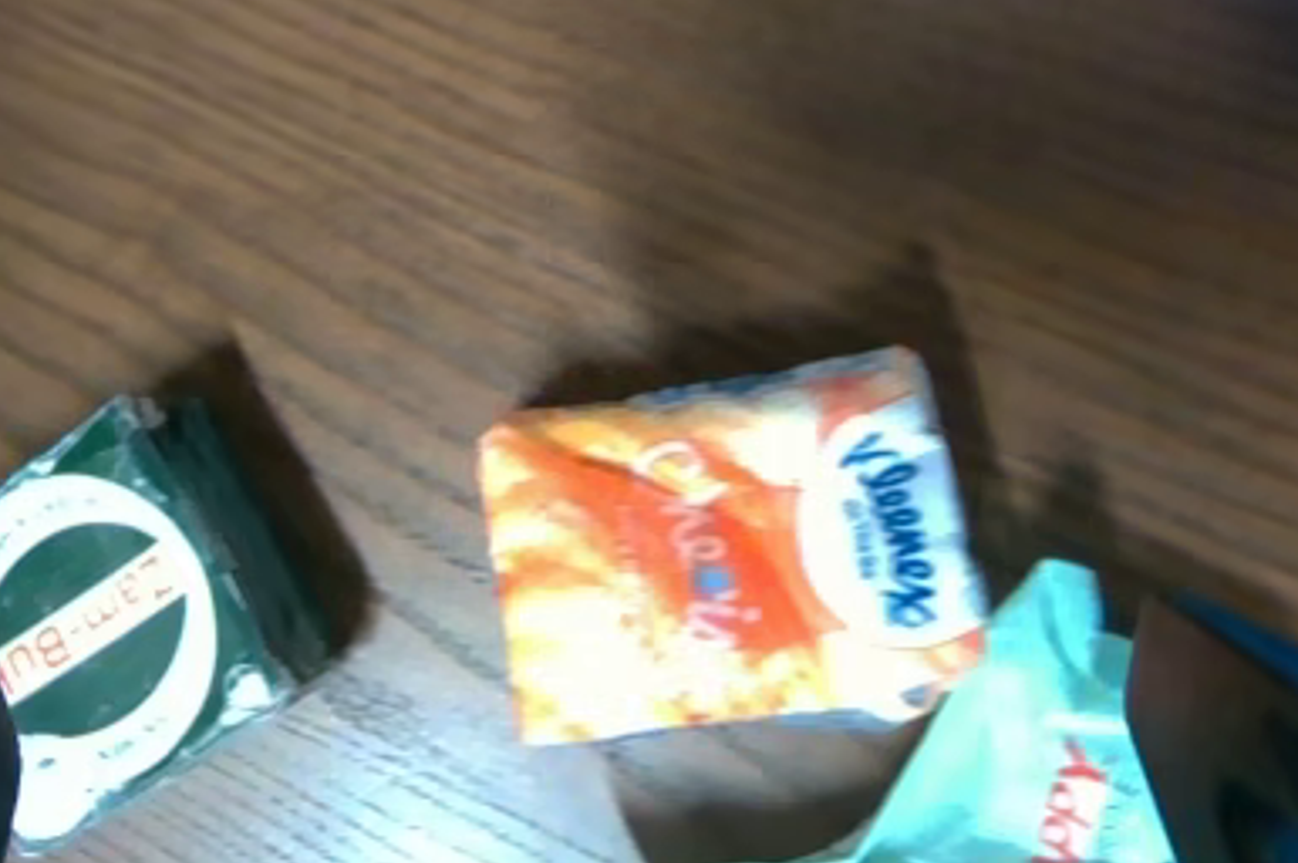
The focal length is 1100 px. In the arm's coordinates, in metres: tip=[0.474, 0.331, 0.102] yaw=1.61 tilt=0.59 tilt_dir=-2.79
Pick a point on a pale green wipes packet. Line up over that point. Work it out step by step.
Pale green wipes packet: pixel (1013, 841)
Where the gripper would land: (637, 613)
Offset right in the image ≈ 0.055 m
Offset up in the image ≈ -0.033 m
Image right, in the arm's axes = (cos(yaw), sin(yaw)) = (cos(1.61), sin(1.61)) = (-0.039, 0.999)
Image up, in the arm's axes = (-sin(yaw), cos(yaw)) = (-0.999, -0.039)
Move = offset right × image right + offset up × image up = 0.055 × (-0.039, 0.999) + (-0.033) × (-0.999, -0.039) = (0.031, 0.056) m
Target = tip + move = (0.474, 0.331) + (0.031, 0.056) = (0.505, 0.387) m
Length of the move = √(0.031² + 0.056²) = 0.064 m
Lined up to begin with (within 0.02 m)? 0.064 ≥ 0.02, so no
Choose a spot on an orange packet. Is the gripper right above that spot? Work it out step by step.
Orange packet: pixel (736, 578)
Where the gripper would land: (637, 613)
Offset right in the image ≈ 0.015 m
Offset up in the image ≈ 0.005 m
Image right, in the arm's axes = (cos(yaw), sin(yaw)) = (cos(1.61), sin(1.61)) = (-0.039, 0.999)
Image up, in the arm's axes = (-sin(yaw), cos(yaw)) = (-0.999, -0.039)
Move = offset right × image right + offset up × image up = 0.015 × (-0.039, 0.999) + 0.005 × (-0.999, -0.039) = (-0.006, 0.015) m
Target = tip + move = (0.474, 0.331) + (-0.006, 0.015) = (0.468, 0.346) m
Length of the move = √((-0.006)² + 0.015²) = 0.016 m
Lined up (within 0.02 m)? 0.016 < 0.02, so yes
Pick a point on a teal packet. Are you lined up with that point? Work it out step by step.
Teal packet: pixel (109, 581)
Where the gripper would land: (637, 613)
Offset right in the image ≈ -0.095 m
Offset up in the image ≈ 0.002 m
Image right, in the arm's axes = (cos(yaw), sin(yaw)) = (cos(1.61), sin(1.61)) = (-0.039, 0.999)
Image up, in the arm's axes = (-sin(yaw), cos(yaw)) = (-0.999, -0.039)
Move = offset right × image right + offset up × image up = -0.095 × (-0.039, 0.999) + 0.002 × (-0.999, -0.039) = (0.002, -0.095) m
Target = tip + move = (0.474, 0.331) + (0.002, -0.095) = (0.476, 0.236) m
Length of the move = √(0.002² + (-0.095)²) = 0.095 m
Lined up (within 0.02 m)? 0.095 ≥ 0.02, so no
